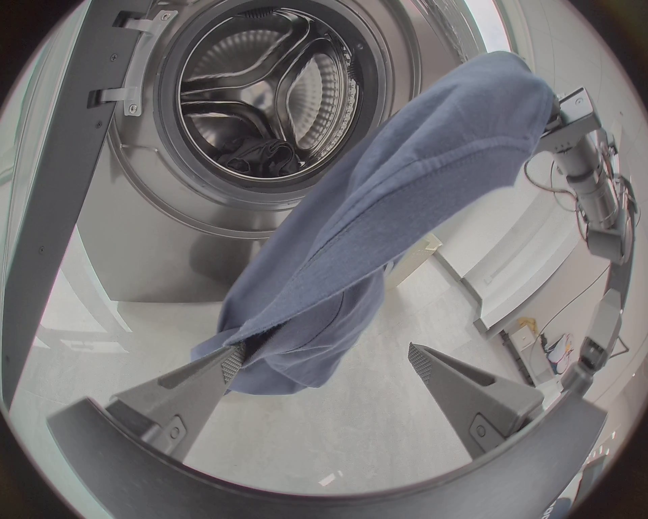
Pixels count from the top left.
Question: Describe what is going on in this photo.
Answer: A blue-grey piece of fabric is stretched between a gripper jaw in the foreground and a second robot arm on the right. Behind it is a silver front-loading washing machine with its door open and a dark item inside. The floor is pale and shiny.

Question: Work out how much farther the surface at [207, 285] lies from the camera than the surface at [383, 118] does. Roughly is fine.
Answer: 11 cm

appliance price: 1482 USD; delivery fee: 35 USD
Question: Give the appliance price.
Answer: 1482 USD

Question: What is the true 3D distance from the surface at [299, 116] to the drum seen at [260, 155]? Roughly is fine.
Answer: 24 cm

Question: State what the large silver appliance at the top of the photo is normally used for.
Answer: It is normally used for washing clothes.

